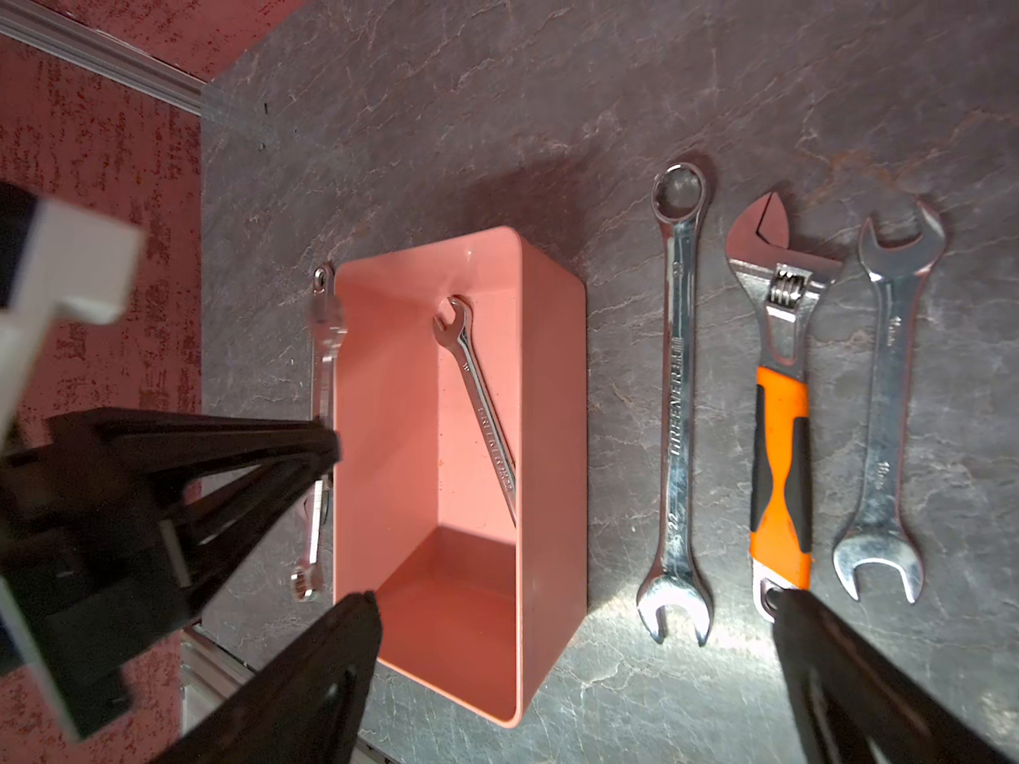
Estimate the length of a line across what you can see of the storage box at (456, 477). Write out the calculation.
Real span ≈ 16.7 cm
Endpoints: (335, 477), (586, 477)
Apparent span = 586 - 335 = 251 px
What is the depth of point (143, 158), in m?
0.587
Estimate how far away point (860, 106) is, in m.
0.214
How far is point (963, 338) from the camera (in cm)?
19.3
